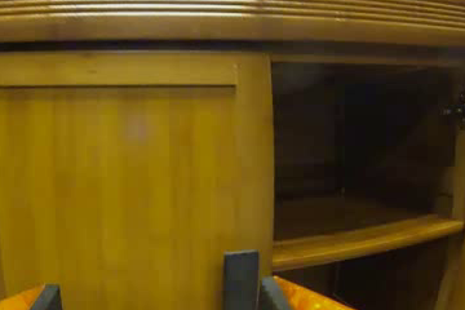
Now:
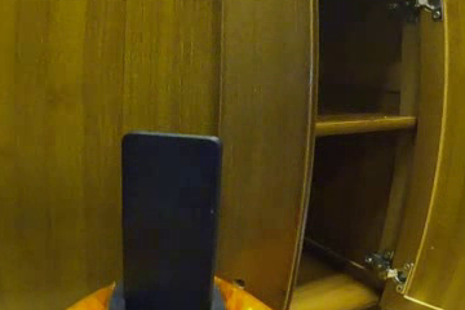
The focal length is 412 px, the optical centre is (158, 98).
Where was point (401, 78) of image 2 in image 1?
[454, 182]
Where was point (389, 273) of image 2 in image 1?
out of view
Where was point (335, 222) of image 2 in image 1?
out of view
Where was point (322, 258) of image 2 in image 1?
out of view
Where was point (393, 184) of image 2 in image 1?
[442, 281]
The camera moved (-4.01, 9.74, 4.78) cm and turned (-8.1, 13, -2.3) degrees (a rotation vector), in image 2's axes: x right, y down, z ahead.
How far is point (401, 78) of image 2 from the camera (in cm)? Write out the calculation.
Same point in image 1: (454, 182)
Lens distortion: too large to triangulate
Estimated depth ≈ 45.7 cm
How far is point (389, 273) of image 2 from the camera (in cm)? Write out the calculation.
Same point in image 1: out of view, so can't triangulate
Estimated depth ≈ 43.8 cm
